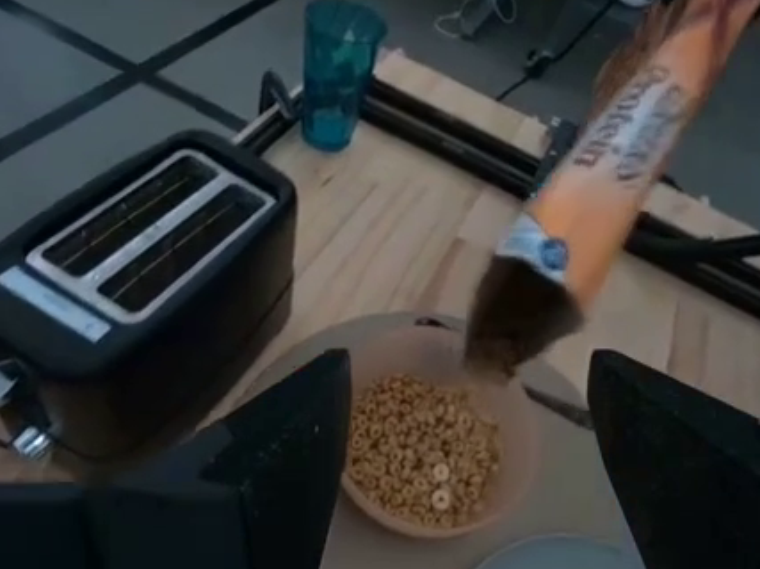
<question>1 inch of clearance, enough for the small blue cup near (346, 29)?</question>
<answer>No</answer>
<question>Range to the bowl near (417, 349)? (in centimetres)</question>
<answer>Around 51.2 centimetres</answer>
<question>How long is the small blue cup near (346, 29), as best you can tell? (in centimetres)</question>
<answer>Around 16.5 centimetres</answer>
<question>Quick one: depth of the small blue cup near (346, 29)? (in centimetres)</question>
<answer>Around 61.7 centimetres</answer>
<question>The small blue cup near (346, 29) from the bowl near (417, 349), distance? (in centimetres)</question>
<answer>Around 35.6 centimetres</answer>
